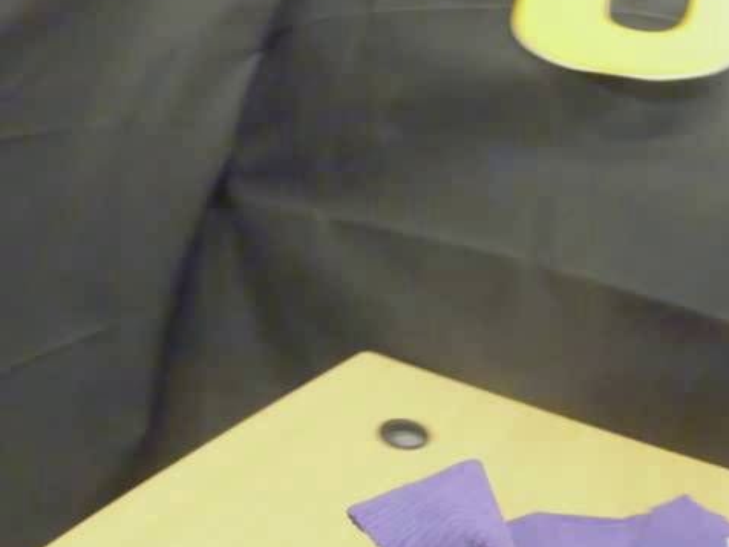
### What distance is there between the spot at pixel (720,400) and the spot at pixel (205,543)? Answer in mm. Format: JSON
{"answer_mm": 578}

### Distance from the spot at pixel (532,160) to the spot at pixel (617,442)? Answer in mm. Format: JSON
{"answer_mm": 424}

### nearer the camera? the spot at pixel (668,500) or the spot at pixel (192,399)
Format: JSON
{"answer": "spot at pixel (668,500)"}

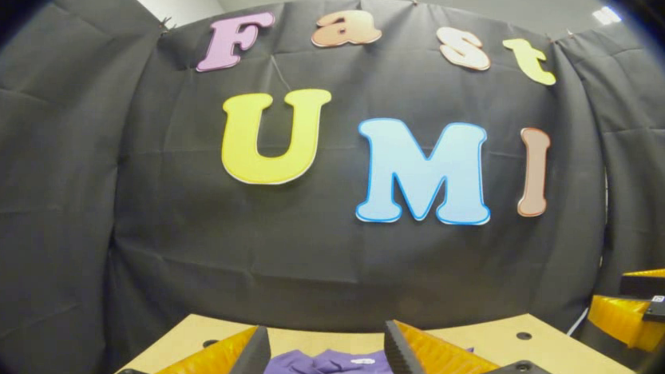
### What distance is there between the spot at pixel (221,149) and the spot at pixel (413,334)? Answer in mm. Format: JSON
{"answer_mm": 838}

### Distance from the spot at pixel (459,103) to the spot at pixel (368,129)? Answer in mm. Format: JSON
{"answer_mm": 340}

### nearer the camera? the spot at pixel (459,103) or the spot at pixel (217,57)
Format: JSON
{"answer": "spot at pixel (459,103)"}

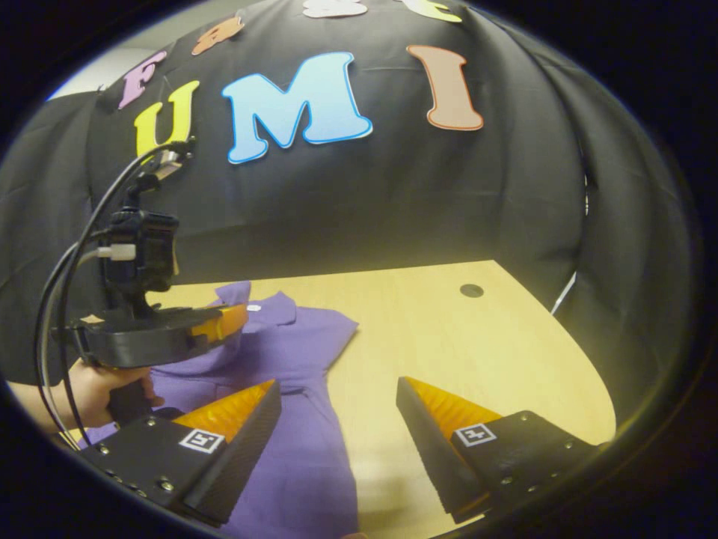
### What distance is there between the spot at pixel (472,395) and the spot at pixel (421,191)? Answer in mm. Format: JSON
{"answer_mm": 460}

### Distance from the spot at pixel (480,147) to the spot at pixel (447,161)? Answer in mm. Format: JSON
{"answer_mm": 103}

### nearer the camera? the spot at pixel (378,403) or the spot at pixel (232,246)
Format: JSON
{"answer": "spot at pixel (378,403)"}

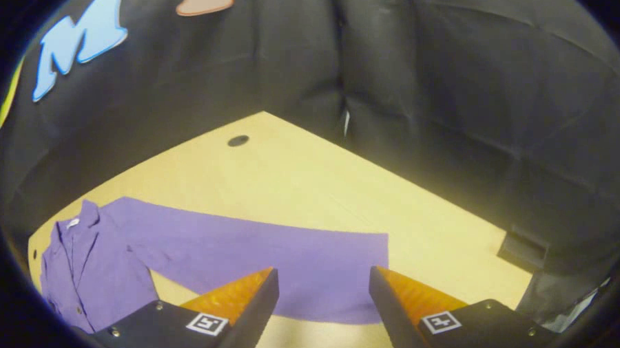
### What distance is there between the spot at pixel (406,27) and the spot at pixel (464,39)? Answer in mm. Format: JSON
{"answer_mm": 122}

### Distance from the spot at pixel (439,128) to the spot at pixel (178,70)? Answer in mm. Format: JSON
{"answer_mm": 610}

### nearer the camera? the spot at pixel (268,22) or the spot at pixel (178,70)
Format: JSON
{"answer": "spot at pixel (268,22)"}

